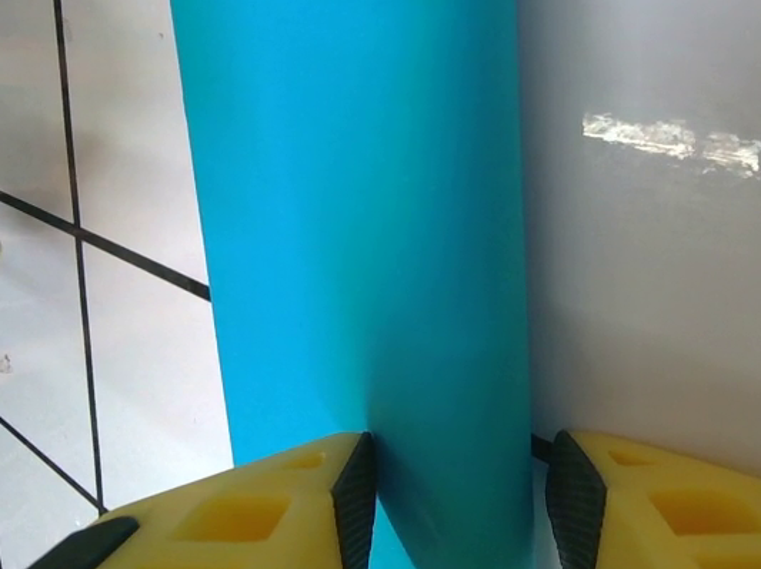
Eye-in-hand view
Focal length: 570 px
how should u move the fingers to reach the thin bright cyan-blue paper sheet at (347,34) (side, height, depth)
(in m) 0.017 m left, 0.064 m up, 0.015 m forward
